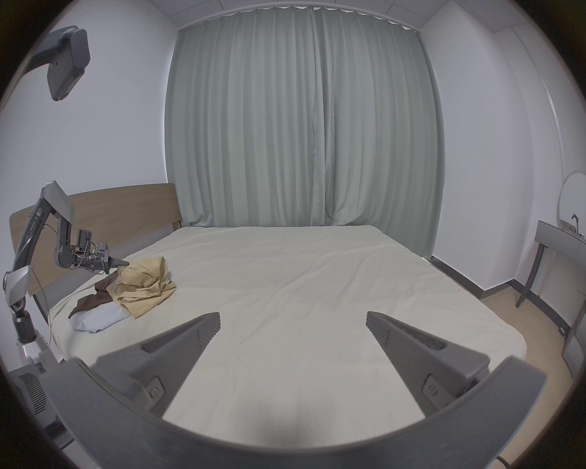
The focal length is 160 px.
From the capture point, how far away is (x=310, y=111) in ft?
3.797

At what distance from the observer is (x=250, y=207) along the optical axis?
1470 millimetres

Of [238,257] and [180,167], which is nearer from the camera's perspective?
[238,257]

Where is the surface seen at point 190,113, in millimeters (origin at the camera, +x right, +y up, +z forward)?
(-965, 1153, 1111)

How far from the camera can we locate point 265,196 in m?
1.411

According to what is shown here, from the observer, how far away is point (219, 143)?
4.134 feet

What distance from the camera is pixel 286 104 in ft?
3.739

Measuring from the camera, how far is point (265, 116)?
1176 mm

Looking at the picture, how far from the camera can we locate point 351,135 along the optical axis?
117.2 cm

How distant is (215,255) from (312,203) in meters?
0.917

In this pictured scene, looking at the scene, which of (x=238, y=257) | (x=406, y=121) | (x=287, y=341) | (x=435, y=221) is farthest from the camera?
(x=435, y=221)

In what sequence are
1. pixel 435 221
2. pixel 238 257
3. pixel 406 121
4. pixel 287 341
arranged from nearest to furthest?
pixel 287 341
pixel 238 257
pixel 406 121
pixel 435 221

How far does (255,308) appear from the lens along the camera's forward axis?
47.6cm

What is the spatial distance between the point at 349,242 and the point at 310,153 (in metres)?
0.835

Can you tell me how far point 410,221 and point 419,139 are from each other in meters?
0.803

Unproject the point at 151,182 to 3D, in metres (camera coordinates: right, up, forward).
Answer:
(-1.304, 0.488, 1.122)

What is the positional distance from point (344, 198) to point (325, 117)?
2.380ft

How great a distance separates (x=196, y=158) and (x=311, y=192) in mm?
1141

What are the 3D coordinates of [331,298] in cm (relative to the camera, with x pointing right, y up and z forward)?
(13.3, -21.5, 51.1)

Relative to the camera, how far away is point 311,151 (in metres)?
1.271

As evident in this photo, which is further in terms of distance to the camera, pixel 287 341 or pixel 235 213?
pixel 235 213

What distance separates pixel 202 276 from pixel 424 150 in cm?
198.8

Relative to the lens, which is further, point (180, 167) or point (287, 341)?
point (180, 167)
